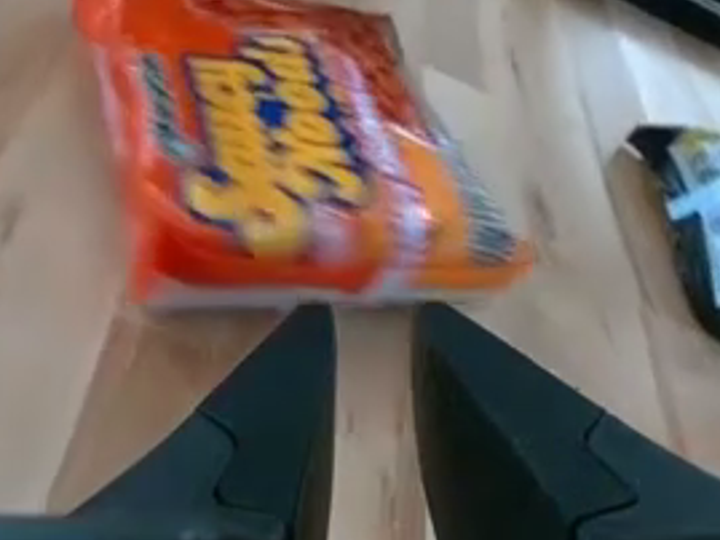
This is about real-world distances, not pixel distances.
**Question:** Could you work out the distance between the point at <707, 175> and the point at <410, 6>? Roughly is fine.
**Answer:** roughly 15 cm

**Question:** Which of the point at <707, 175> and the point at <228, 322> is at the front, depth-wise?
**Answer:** The point at <228, 322> is nearer the lens.

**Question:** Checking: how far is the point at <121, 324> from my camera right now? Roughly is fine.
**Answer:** Depth: 21 cm.

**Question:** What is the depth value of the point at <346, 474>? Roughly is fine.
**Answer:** 21 cm, roughly.

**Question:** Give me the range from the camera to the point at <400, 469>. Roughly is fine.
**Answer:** About 22 cm from the camera.

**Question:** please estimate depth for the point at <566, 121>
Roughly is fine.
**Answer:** Approximately 40 cm.

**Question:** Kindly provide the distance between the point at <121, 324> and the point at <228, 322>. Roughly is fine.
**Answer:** Best guess: 3 cm.

